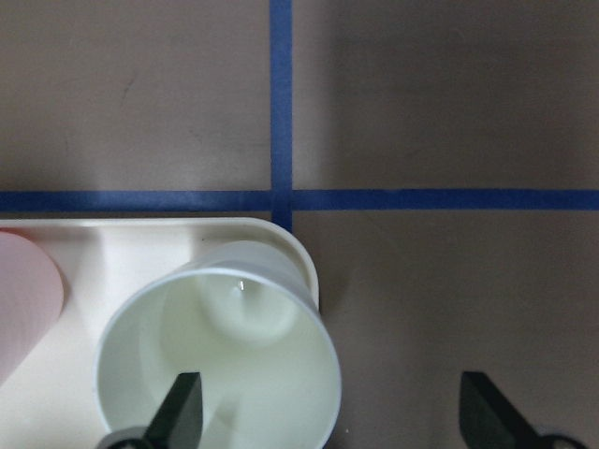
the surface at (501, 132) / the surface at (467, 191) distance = 0.030 m
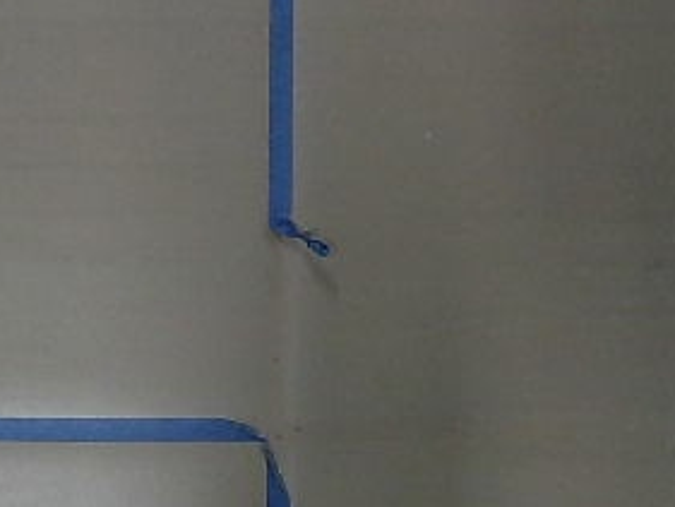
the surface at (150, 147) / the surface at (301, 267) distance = 0.081 m
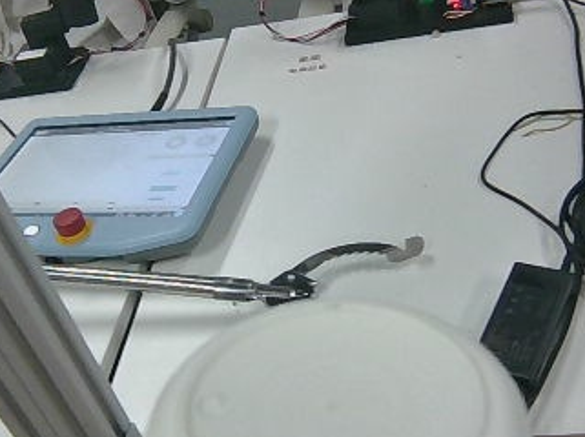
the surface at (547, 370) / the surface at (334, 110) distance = 0.417 m
